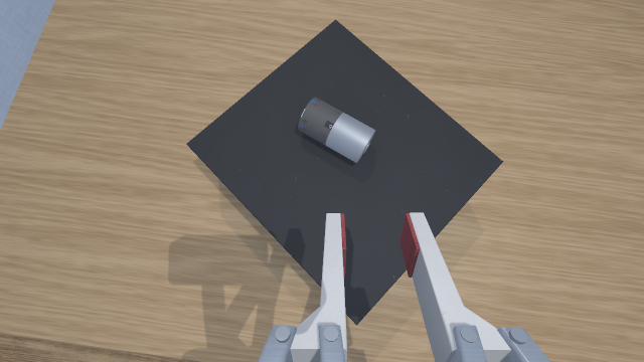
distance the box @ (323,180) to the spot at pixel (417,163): 0.089 metres
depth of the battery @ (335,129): 0.245 metres
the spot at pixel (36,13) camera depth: 0.470 metres
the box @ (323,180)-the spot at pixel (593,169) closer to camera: the box @ (323,180)
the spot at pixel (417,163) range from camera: 0.272 metres
